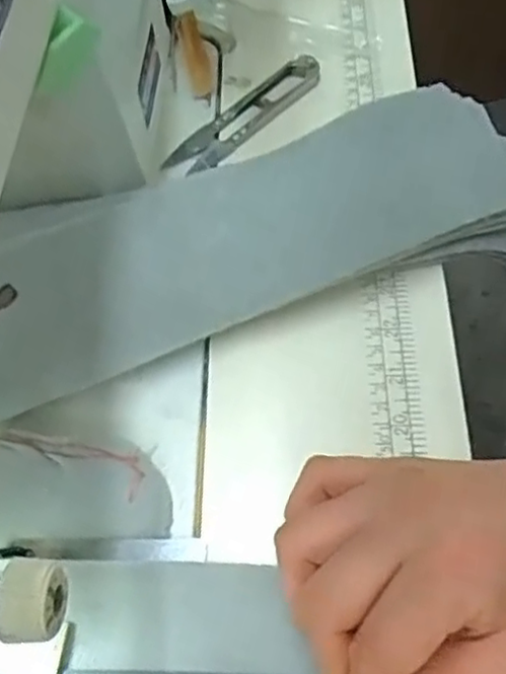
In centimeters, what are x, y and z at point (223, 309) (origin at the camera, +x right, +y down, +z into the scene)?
(-1.4, -1.3, 33.7)

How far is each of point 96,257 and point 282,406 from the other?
11.4cm

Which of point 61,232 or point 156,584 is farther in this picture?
point 61,232

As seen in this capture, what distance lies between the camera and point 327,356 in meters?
0.332

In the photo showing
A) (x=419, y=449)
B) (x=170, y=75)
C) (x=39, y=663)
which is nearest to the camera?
(x=39, y=663)

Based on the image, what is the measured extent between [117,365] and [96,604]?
10.6 cm

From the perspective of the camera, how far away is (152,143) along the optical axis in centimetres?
39.9

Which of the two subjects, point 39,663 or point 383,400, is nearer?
point 39,663

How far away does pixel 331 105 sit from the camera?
1.372 ft

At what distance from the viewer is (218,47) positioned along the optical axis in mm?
448

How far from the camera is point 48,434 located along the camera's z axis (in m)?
0.320

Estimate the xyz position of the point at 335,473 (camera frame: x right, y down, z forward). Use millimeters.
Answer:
(33, 54, 272)

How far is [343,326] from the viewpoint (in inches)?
13.42

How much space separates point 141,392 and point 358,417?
104 millimetres

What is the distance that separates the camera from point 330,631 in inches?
9.21

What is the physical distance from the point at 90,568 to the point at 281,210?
0.599 ft

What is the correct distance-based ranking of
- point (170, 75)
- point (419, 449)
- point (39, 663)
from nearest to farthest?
point (39, 663) < point (419, 449) < point (170, 75)

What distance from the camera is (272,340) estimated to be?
332 mm

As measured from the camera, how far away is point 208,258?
336mm

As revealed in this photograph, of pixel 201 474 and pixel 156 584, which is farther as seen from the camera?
pixel 201 474

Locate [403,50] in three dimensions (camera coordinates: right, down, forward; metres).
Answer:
(0.092, -0.176, 0.418)

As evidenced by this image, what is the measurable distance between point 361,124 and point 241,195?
0.069 meters

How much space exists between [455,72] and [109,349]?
1.118 m
